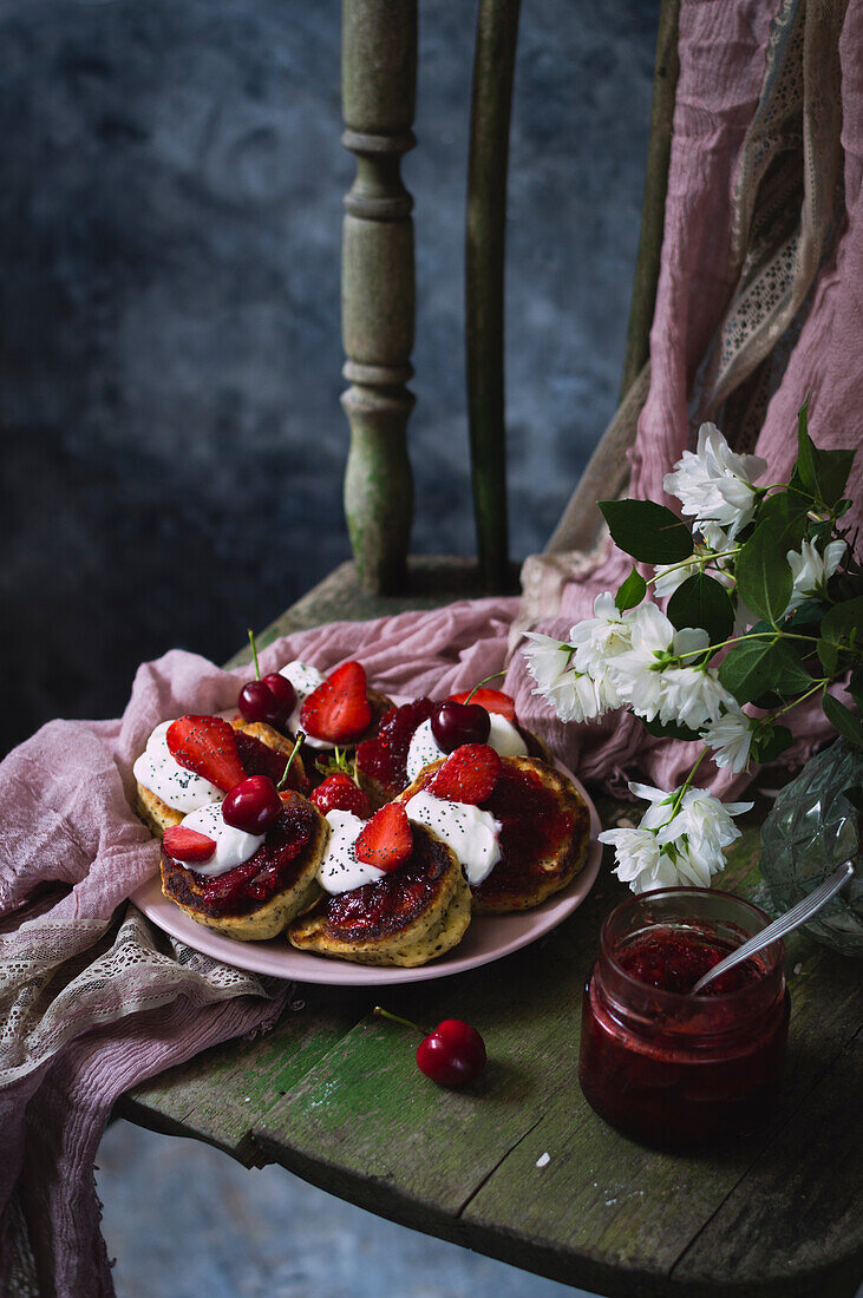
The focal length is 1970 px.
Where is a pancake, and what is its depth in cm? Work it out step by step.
Location: (527, 833)
Edges: (520, 756), (535, 905)
Span in pixels = sqrt((535 - 520)^2 + (905 - 756)^2) = 150 px
True span ≈ 6.7 cm
Depth = focal length * true span / span in pixels = 1970 * 6.7 / 150 = 88.0 cm
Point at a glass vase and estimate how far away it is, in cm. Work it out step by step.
Location: (821, 844)
Edges: (818, 753), (821, 939)
Span in pixels = sqrt((821 - 818)^2 + (939 - 753)^2) = 186 px
True span ≈ 8.0 cm
Depth = focal length * true span / span in pixels = 1970 * 8.0 / 186 = 84.7 cm
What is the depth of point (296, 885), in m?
0.843
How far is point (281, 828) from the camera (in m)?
0.858
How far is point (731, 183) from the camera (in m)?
0.995
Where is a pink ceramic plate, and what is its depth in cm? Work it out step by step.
Location: (341, 972)
Edges: (158, 925), (583, 898)
Span in pixels = sqrt((583 - 158)^2 + (925 - 898)^2) = 426 px
True span ≈ 18.2 cm
Depth = focal length * true span / span in pixels = 1970 * 18.2 / 426 = 84.2 cm
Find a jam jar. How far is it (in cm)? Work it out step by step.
Location: (678, 1030)
Edges: (675, 1147), (688, 887)
Span in pixels = sqrt((688 - 675)^2 + (1147 - 887)^2) = 260 px
True span ≈ 10.0 cm
Depth = focal length * true span / span in pixels = 1970 * 10.0 / 260 = 75.8 cm
